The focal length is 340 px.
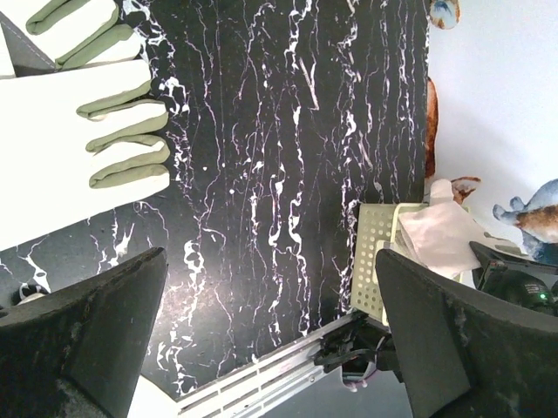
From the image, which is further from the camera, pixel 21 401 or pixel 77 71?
pixel 77 71

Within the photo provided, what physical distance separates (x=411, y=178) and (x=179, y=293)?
1.763ft

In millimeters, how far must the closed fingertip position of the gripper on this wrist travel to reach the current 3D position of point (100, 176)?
257

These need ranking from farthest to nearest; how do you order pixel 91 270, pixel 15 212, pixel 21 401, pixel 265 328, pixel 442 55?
pixel 442 55 → pixel 265 328 → pixel 91 270 → pixel 15 212 → pixel 21 401

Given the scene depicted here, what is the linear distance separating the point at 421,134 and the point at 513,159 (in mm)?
184

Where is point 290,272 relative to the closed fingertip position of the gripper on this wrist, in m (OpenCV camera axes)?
(0.029, 0.075, 0.384)

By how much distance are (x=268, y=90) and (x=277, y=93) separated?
18mm

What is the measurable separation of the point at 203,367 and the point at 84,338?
0.410 m

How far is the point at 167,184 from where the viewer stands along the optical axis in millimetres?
383

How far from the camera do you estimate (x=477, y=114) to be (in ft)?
2.386

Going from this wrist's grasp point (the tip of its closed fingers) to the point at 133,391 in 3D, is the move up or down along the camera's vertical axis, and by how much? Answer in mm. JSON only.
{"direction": "down", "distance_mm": 44}

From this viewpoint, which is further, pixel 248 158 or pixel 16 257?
pixel 248 158

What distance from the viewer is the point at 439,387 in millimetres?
93

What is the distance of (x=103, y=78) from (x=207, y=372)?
37.6 cm

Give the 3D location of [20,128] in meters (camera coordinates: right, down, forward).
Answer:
(-0.215, -0.071, 0.288)

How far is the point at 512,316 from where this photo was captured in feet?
0.244

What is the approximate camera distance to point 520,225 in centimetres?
68.9

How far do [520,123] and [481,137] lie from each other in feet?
0.237

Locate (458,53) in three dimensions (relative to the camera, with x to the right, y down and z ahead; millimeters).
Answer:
(407, -348, 740)

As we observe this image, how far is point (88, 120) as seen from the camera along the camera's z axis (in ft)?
1.042

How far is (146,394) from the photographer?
1.320ft

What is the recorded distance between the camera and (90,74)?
1.038ft

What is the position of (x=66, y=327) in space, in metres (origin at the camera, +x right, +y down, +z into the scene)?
(-0.048, 0.027, 0.079)

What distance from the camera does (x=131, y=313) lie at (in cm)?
11.3

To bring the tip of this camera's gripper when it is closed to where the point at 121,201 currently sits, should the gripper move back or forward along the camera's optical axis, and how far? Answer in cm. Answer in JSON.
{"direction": "forward", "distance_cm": 20.3}

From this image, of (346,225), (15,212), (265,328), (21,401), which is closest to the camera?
(21,401)

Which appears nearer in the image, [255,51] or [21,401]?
[21,401]
